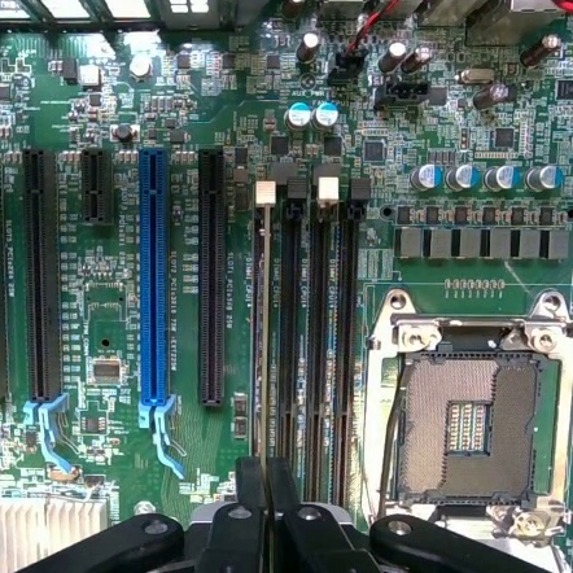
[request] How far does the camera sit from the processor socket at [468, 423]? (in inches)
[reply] 7.5 in.
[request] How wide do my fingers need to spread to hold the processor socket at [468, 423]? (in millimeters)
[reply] 51 mm.
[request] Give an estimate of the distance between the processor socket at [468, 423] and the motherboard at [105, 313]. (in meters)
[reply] 0.142 m.
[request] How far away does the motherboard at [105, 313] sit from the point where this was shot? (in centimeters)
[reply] 19.1 cm.
